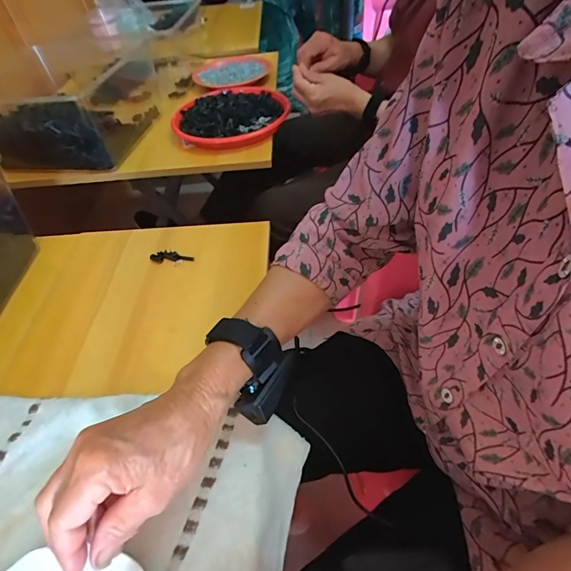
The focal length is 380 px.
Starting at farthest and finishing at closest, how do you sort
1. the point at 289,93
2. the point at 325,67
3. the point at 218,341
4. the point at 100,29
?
the point at 289,93 > the point at 100,29 > the point at 325,67 > the point at 218,341

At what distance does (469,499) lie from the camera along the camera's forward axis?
37.7 centimetres

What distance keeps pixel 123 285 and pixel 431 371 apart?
402 millimetres

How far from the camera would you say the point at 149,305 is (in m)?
0.48

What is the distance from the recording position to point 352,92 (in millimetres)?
656

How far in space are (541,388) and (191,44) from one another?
1.44 meters

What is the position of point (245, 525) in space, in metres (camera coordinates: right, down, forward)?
(-0.032, 0.197, 0.313)

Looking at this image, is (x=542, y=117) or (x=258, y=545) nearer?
(x=542, y=117)

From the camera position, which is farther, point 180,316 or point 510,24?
point 180,316

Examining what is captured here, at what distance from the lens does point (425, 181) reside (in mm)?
275

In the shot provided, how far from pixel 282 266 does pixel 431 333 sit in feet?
0.46

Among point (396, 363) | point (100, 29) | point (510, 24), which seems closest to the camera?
point (510, 24)

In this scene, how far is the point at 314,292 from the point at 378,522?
24.2 centimetres

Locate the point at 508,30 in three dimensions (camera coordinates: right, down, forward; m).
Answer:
(0.115, -0.132, 0.196)

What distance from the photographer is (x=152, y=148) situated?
738 mm

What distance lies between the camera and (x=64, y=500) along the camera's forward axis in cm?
23.5

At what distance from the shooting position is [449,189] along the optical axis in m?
0.25

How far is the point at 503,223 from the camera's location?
24.3 centimetres

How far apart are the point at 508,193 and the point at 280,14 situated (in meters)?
2.00

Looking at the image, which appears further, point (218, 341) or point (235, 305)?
point (235, 305)

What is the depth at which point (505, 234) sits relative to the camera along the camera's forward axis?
0.24 meters

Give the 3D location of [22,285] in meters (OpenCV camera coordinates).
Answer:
(-0.357, 0.000, 0.518)

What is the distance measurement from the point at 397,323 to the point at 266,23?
179.4 centimetres
